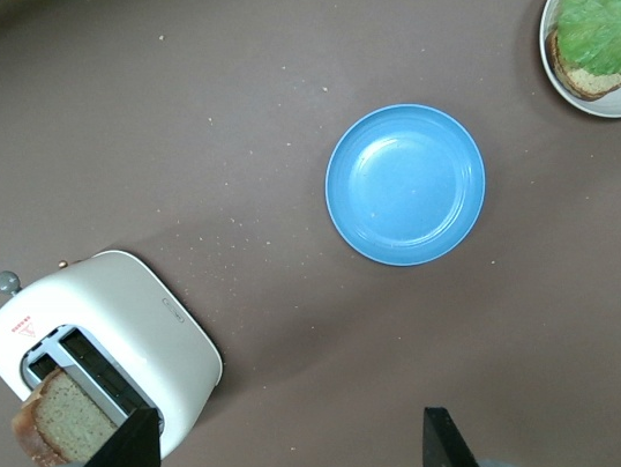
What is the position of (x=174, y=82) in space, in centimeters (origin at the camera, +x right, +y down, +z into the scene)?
(-16.7, -18.5, 55.9)

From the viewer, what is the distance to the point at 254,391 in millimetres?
613

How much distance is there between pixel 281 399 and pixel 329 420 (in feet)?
0.24

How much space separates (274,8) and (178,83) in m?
0.15

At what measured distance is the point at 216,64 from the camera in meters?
0.56

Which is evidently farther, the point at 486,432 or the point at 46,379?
the point at 486,432

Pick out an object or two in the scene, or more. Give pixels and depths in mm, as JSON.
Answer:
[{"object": "toaster", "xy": [121, 323], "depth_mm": 453}]

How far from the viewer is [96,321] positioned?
0.44 meters

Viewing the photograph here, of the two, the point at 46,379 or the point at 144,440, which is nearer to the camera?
the point at 144,440

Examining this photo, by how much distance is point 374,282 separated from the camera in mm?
591

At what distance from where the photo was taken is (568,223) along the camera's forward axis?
57.8cm

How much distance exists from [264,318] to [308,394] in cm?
12.5

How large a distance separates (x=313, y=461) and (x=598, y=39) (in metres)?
0.65

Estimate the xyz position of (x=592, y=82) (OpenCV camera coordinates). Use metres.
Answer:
(0.345, -0.184, 0.540)

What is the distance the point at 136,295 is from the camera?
0.51 metres

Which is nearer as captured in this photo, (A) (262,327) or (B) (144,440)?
(B) (144,440)

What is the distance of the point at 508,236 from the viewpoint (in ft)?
1.91

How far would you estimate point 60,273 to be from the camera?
45.7 centimetres
